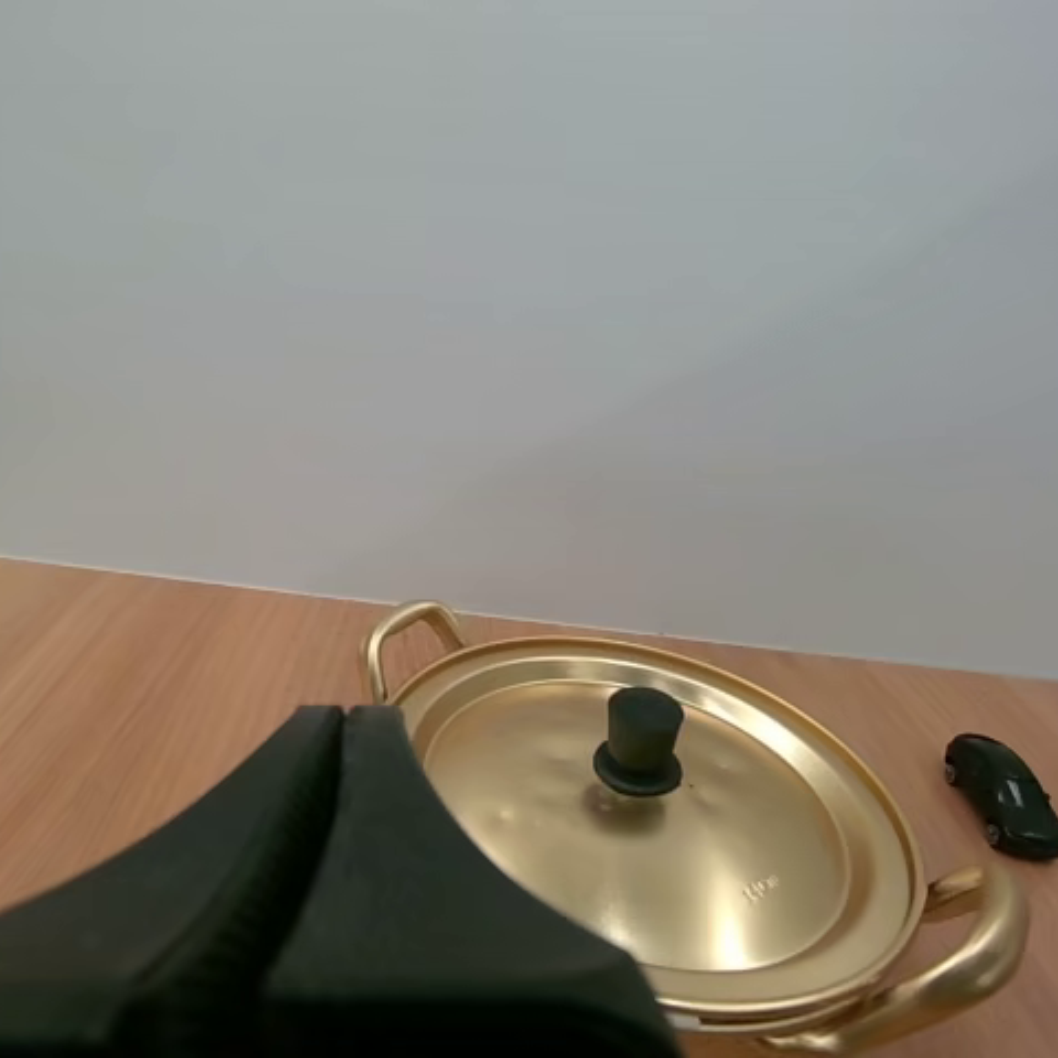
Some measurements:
[request] What does the car at 1006,790 measure lengthwise? [mm] Number only.
[reply] 64
[request] What distance is the lid at 657,816 from the camera at? [mm] Number only.
[reply] 257
